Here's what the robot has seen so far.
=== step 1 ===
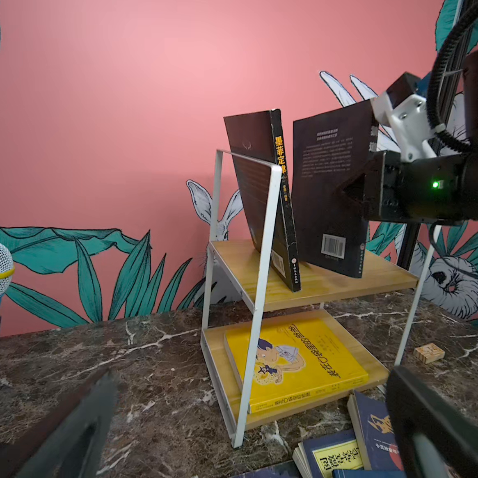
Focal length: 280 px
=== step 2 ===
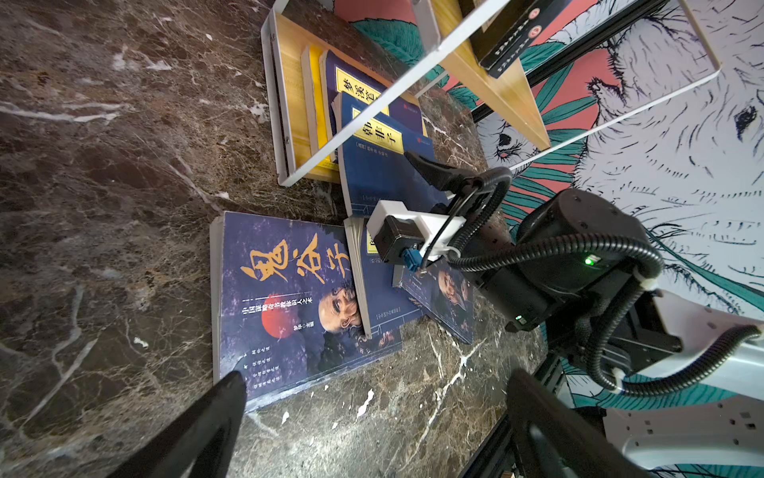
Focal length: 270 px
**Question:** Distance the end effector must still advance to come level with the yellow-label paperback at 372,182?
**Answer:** 0.237 m

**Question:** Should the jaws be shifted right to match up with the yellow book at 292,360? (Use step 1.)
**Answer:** Yes

